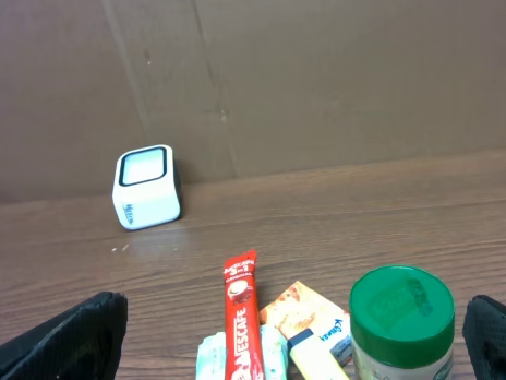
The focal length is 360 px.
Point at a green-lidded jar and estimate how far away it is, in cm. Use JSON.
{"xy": [400, 299], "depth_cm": 22.0}
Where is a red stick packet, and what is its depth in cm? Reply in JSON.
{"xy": [242, 329], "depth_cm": 27.0}
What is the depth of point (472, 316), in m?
0.09
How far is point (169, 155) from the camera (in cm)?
56.3
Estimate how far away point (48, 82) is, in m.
0.60
